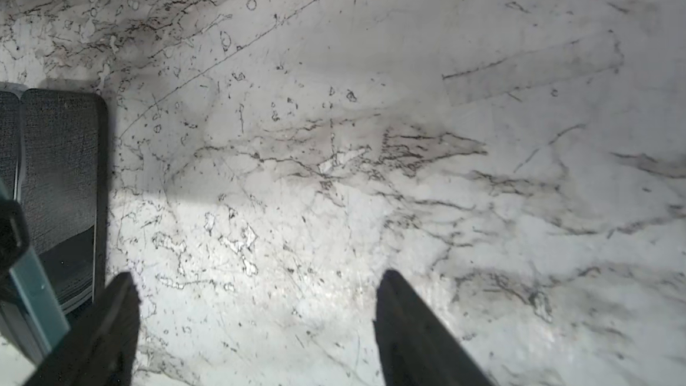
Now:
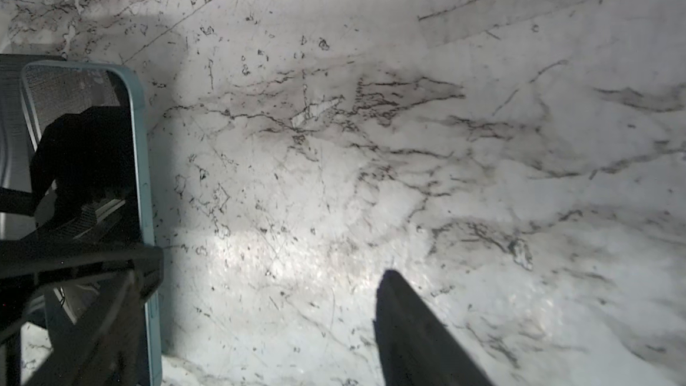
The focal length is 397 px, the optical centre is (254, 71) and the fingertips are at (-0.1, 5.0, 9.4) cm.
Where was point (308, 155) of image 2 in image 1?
[335, 200]
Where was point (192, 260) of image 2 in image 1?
[220, 295]
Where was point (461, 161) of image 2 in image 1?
[483, 214]
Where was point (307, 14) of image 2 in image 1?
[335, 67]
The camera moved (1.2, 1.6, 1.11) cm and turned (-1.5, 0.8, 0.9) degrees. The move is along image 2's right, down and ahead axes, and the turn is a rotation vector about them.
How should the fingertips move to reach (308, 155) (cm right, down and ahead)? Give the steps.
Same point in image 1: (335, 200)
Lens distortion: small, but non-square pixels can throw off triangulation
Estimated depth ≈ 17.2 cm
Right of the camera ≈ 2.3 cm
Down from the camera ≈ 3.4 cm
From the fingertips = (right, down, depth) − fingertips = (2.3, 3.4, 17.2) − (-0.1, 5.0, 9.4) = (2.4, -1.6, 7.8) cm
If I closed now, would that point be between the fingertips? no
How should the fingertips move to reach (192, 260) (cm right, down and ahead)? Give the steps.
Same point in image 1: (220, 295)
Lens distortion: small
Corrected for the turn = (220, 295) rotated by (1.5, -0.8, -0.9) degrees = (218, 282)
Disparity in x = 218 − 192 = 26 px
Pixels from centre = 218 − 254 = -36 px
Depth = (focal length × move right − pixels from centre × move ahead) / disparity = (397 × 1.2 − (-36) × 1.11) / 26 = (476.4 − (-39.96)) / 26 = 516.36 / 26 = 19.9 cm
Right of the camera ≈ -3.1 cm
Down from the camera ≈ 8.8 cm
From the fingertips = (right, down, depth) − fingertips = (-3.1, 8.8, 19.9) − (-0.1, 5.0, 9.4) = (-3.0, 3.8, 10.5) cm
If I closed now, would that point be between the fingertips? no
